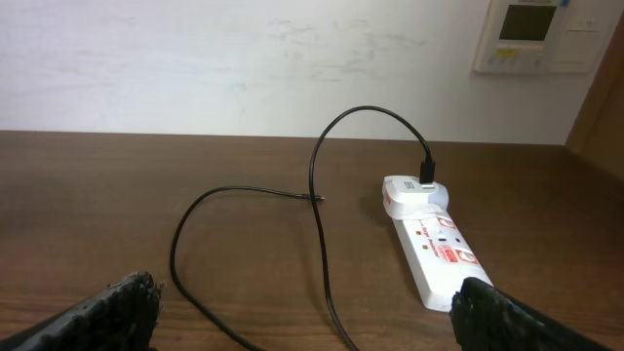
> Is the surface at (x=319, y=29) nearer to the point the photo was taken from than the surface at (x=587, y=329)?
no
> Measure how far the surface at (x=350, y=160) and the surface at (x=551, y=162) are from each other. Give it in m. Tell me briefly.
The surface at (x=551, y=162) lies at a distance from the surface at (x=350, y=160) of about 0.377m.
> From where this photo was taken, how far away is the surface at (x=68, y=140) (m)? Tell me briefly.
From the lens, the surface at (x=68, y=140) is about 0.579m away.
